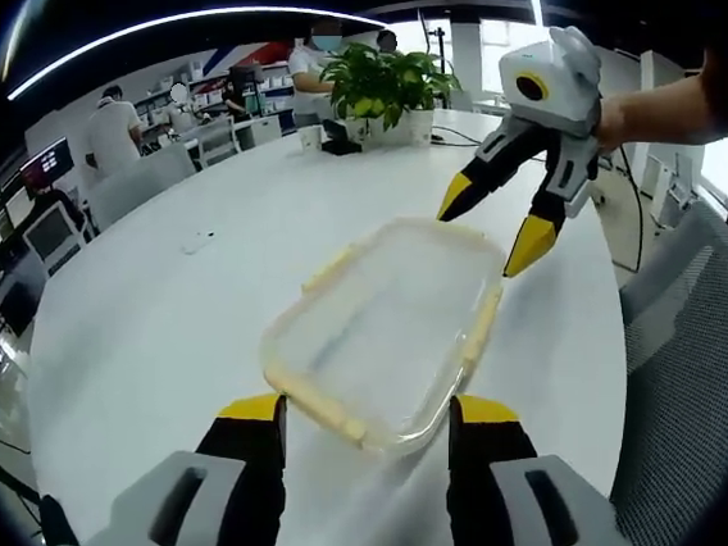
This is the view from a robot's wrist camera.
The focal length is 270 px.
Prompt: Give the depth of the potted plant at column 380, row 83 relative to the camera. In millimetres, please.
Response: about 592 millimetres

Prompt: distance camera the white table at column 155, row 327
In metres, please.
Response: about 0.249 metres

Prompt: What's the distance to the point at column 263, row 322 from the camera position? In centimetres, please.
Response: about 24.9 centimetres

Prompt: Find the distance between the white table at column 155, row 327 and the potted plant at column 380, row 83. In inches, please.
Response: about 28.4 inches

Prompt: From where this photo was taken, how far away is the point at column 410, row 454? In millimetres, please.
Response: about 146 millimetres

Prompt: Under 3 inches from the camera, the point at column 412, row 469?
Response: no

